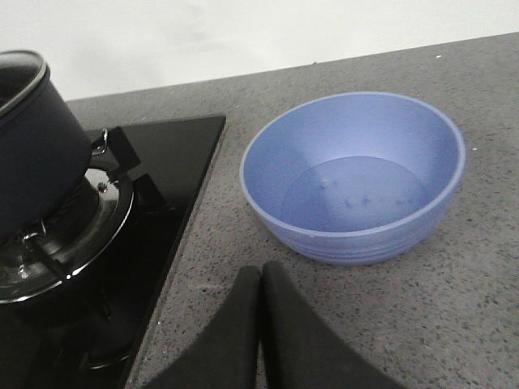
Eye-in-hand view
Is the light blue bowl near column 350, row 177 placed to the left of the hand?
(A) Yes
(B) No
(B) No
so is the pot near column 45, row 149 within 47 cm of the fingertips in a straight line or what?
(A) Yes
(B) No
(A) Yes
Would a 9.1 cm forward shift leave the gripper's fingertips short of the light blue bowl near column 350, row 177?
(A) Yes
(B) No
(A) Yes
